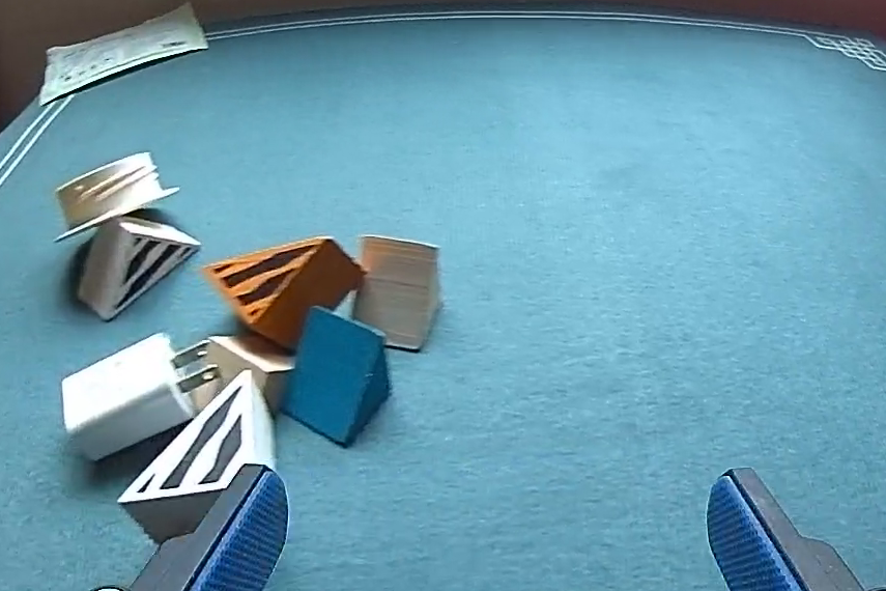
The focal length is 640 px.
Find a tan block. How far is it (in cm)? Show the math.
Location: (400, 292)
Opposite edges: (391, 348), (403, 240)
Size in pixels = √((403 - 391)² + (348 - 240)²) = 109 px
Actual size ≈ 4.0 cm
Depth = focal length · actual size / size in pixels = 640 · 4.0 / 109 = 23.5 cm
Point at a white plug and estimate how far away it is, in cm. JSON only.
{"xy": [120, 396], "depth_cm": 18.4}
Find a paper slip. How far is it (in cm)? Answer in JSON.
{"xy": [120, 54], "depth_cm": 43.6}
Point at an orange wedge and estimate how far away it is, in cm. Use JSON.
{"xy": [286, 282], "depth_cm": 20.7}
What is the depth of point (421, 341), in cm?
23.3
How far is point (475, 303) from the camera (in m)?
0.25
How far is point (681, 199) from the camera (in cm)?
30.5
